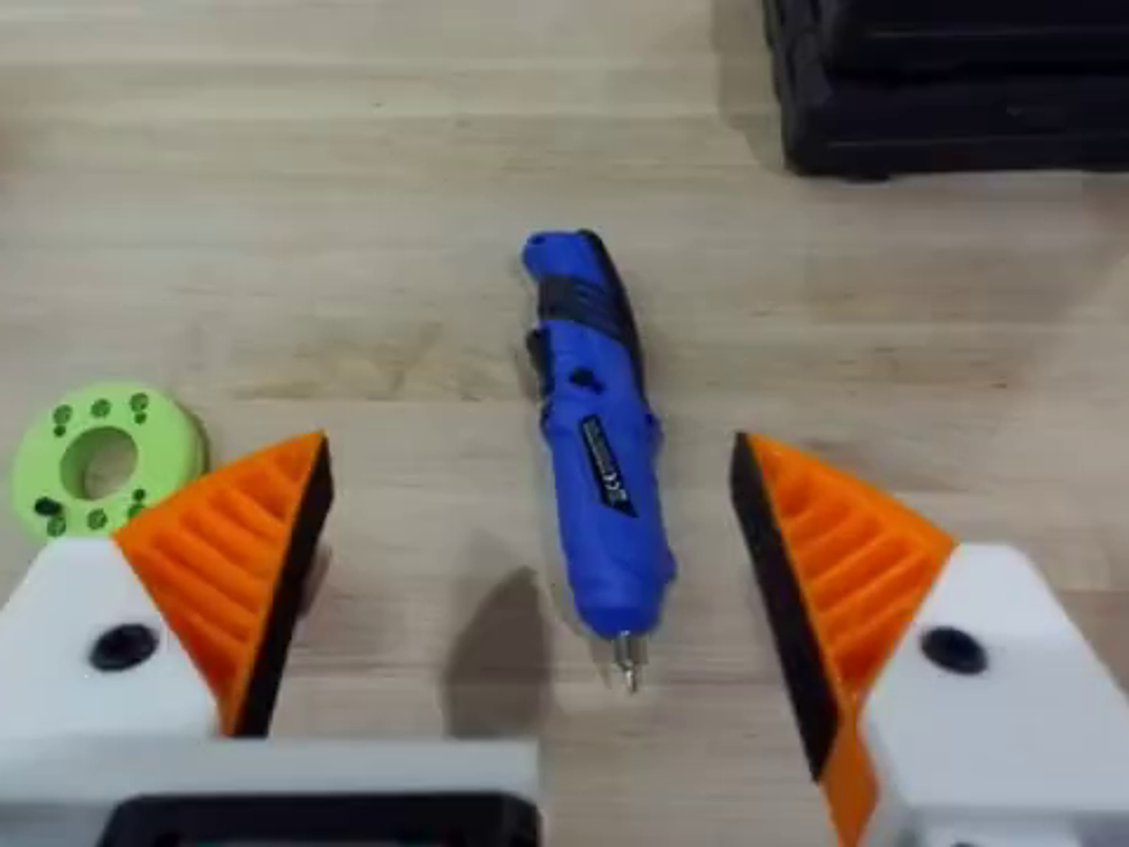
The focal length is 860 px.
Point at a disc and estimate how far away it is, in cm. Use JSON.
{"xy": [102, 455], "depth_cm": 43.6}
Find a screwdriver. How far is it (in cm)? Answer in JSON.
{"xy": [593, 448], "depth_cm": 38.7}
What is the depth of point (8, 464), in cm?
43.9
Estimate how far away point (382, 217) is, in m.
0.486
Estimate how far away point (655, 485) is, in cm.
39.1
